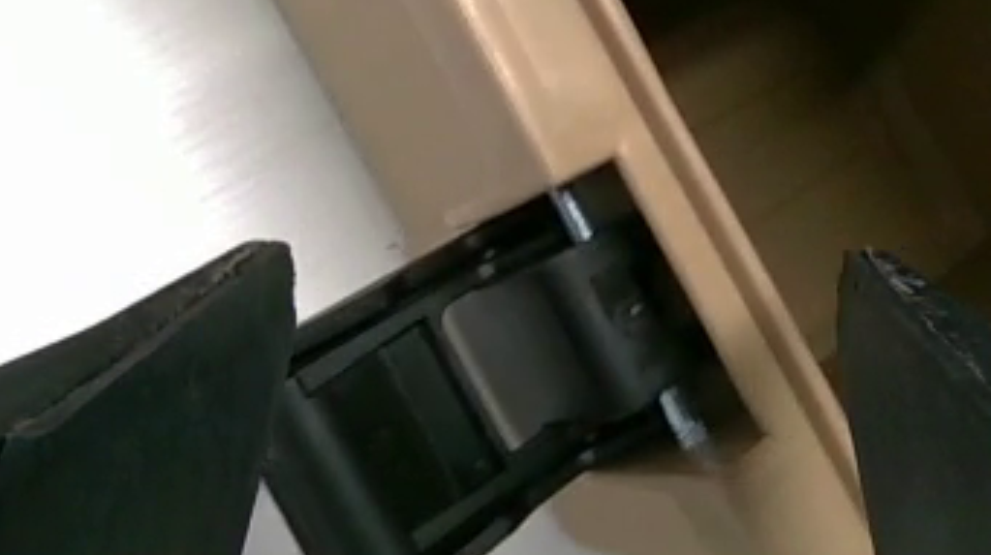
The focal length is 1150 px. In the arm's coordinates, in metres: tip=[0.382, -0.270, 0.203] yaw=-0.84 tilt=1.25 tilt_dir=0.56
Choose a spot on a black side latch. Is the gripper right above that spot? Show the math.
Black side latch: at (521, 358)
Spot straight below the gripper: (458, 317)
Gap right in the picture ≈ 0.010 m
Gap up in the picture ≈ -0.006 m
Picture right, in the arm's axes = (cos(yaw), sin(yaw)) = (cos(-0.84), sin(-0.84)) = (0.667, -0.745)
Picture up, in the arm's axes = (-sin(yaw), cos(yaw)) = (0.745, 0.667)
Move = gap right · picture right + gap up · picture up = 0.010 · (0.667, -0.745) + (-0.006) · (0.745, 0.667) = (0.002, -0.011) m
Goal = tip + move = (0.382, -0.270) + (0.002, -0.011) = (0.384, -0.281) m
Length of the move = √(0.002² + (-0.011)²) = 0.011 m
Lined up (within 0.02 m)? 0.011 < 0.02, so yes
